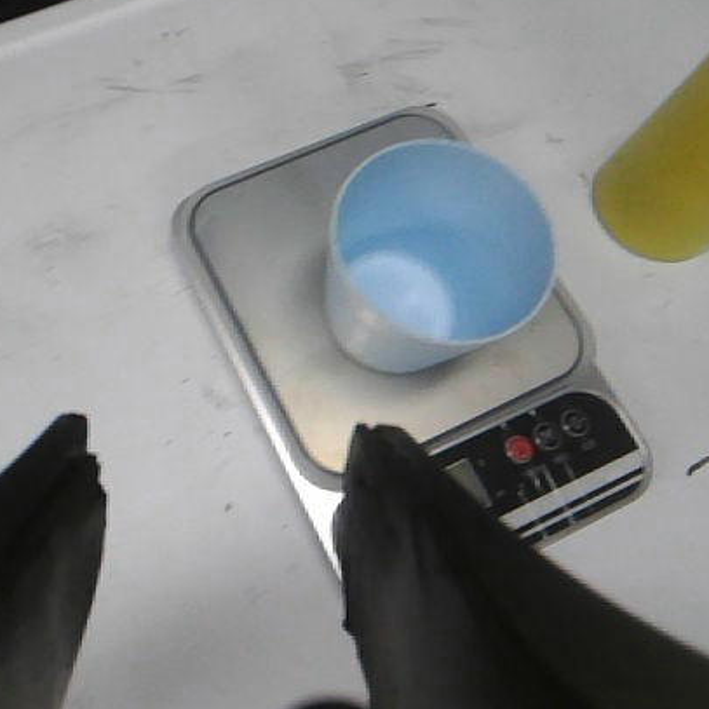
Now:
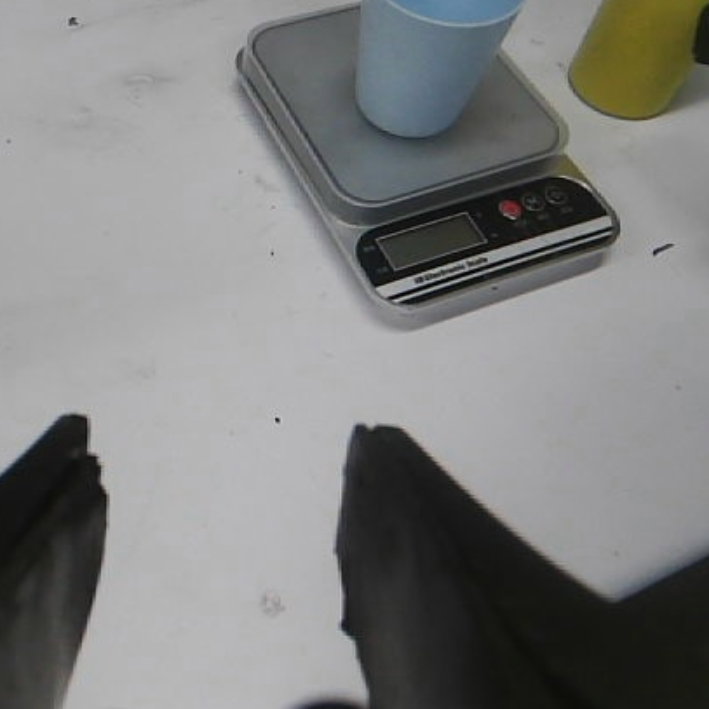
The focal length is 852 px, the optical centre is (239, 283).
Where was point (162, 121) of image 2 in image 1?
[81, 308]
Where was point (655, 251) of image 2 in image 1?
[691, 470]
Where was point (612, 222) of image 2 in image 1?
[643, 459]
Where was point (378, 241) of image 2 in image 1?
hidden
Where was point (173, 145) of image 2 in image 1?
[96, 348]
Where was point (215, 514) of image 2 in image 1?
out of view
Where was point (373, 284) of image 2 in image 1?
hidden
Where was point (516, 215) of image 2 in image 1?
[526, 458]
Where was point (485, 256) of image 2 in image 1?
hidden
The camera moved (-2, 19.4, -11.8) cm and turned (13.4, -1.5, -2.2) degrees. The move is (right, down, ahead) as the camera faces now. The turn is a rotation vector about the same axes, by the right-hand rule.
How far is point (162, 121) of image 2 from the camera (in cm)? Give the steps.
In image 1: (81, 308)
Lens distortion: small
Corrected for the turn = (81, 308) rotated by (-13.4, 1.5, 2.2) degrees = (94, 506)
Parallax in y = 506 − 121 = 385 px
Pixels from centre = 506 − 283 = 223 px
Depth = (focal length × move down − pixels from centre × move ahead) ÷ parallax = (852 × 19.4 − 223 × (-11.8)) ÷ 385 = (16528.8 − (-2631.4)) ÷ 385 = 19160.2 ÷ 385 = 49.8 cm
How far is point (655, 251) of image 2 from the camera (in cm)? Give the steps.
In image 1: (691, 470)
Lens distortion: small
Corrected for the turn = (691, 470) rotated by (-13.4, 1.5, 2.2) degrees = (749, 720)
Parallax in y = 720 − 251 = 469 px
Pixels from centre = 720 − 283 = 437 px
Depth = (focal length × move down − pixels from centre × move ahead) ÷ parallax = (852 × 19.4 − 437 × (-11.8)) ÷ 469 = (16528.8 − (-5156.6)) ÷ 469 = 21685.4 ÷ 469 = 46.2 cm
